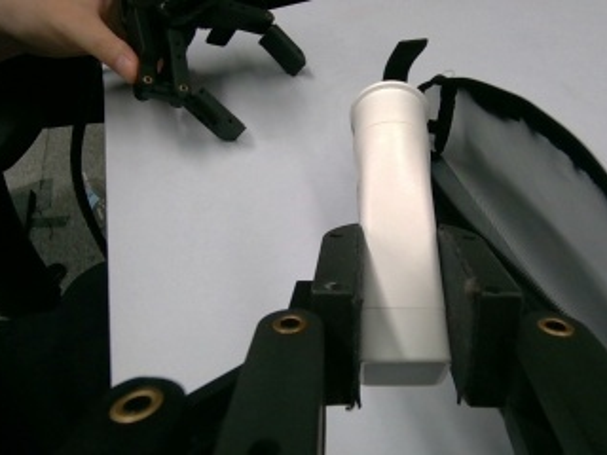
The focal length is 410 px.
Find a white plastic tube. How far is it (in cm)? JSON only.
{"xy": [404, 332], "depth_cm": 8.5}
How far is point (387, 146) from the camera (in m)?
0.12
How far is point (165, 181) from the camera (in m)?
0.29
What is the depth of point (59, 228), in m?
1.26
